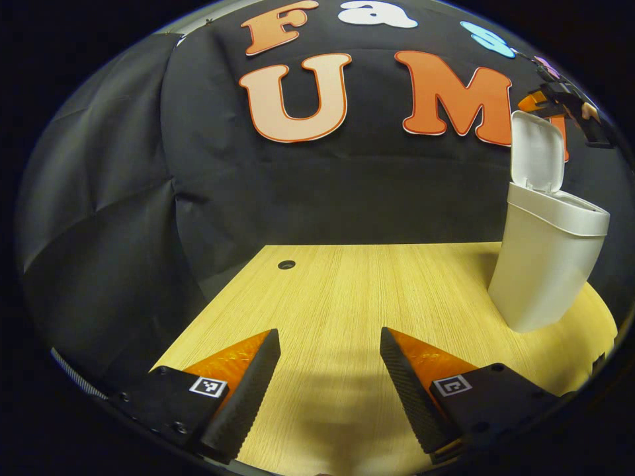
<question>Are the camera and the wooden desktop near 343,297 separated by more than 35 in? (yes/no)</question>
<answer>no</answer>
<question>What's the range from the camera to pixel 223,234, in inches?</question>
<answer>Pixel 223,234 lies at roughly 25.3 in from the camera.</answer>
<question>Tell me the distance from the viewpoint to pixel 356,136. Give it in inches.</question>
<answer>Pixel 356,136 appears at a camera distance of 18.7 in.</answer>
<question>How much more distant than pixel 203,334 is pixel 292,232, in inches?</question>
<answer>Relative to pixel 203,334, pixel 292,232 is further back by 12.7 in.</answer>
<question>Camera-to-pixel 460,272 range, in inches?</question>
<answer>From the look of it, pixel 460,272 is 17.3 in from the camera.</answer>
